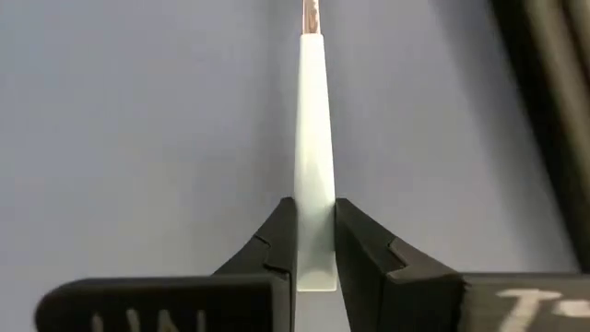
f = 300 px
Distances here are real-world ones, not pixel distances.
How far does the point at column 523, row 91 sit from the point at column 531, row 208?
0.048 metres.
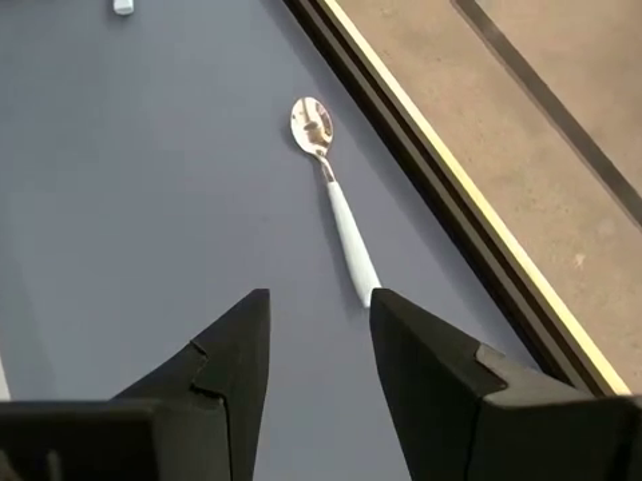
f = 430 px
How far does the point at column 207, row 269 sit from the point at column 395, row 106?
0.179 metres.
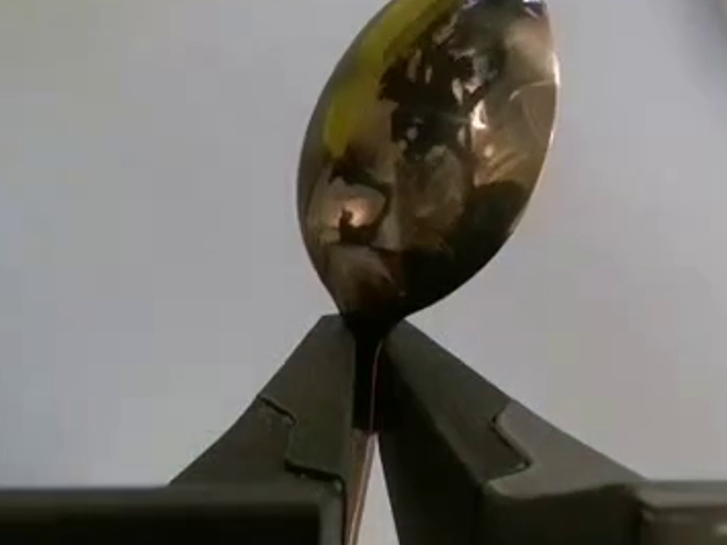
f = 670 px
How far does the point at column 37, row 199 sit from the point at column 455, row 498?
0.163 metres.
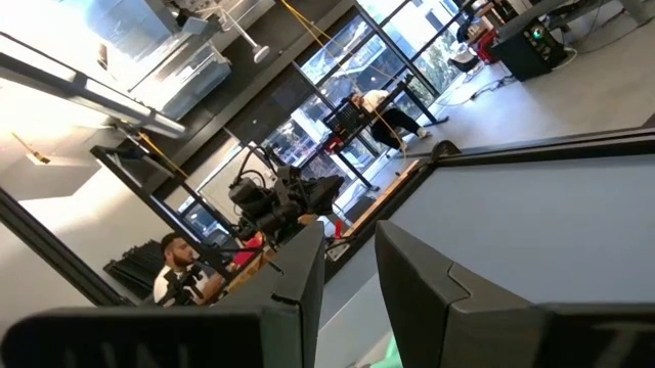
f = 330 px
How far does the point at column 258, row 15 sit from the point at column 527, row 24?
2.603 metres.
